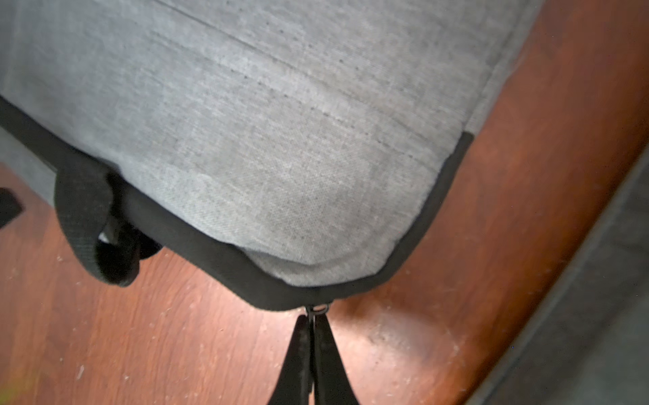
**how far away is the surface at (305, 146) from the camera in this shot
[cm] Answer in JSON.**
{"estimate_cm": 8.6}

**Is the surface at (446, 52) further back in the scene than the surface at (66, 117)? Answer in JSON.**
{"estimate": false}

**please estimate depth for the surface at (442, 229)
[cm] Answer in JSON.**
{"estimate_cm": 10.3}

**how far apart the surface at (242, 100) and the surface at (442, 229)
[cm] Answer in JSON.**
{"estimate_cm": 9.9}

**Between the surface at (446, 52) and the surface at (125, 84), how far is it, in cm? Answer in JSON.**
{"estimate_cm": 13.1}

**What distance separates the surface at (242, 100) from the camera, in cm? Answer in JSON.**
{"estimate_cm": 8.8}

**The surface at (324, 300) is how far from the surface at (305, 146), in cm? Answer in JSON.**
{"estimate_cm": 5.8}

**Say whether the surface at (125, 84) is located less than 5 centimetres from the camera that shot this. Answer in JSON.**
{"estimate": false}

